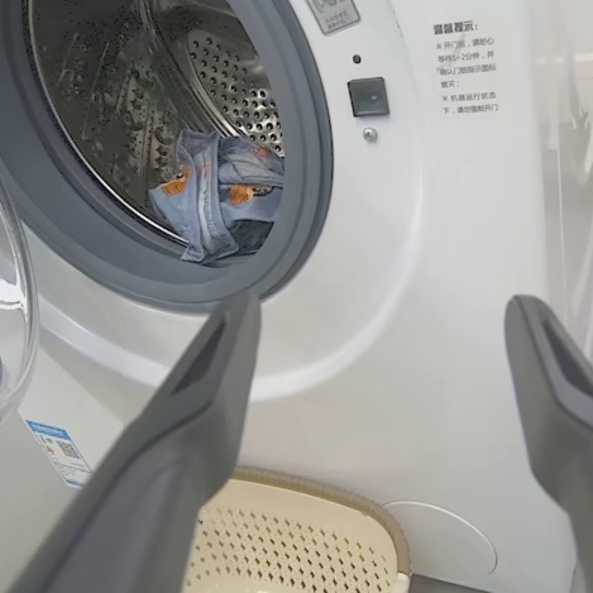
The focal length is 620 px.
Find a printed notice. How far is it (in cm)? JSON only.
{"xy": [463, 49], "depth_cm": 30.9}
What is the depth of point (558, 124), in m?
0.343
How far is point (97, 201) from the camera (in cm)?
59.1
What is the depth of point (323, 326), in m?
0.476
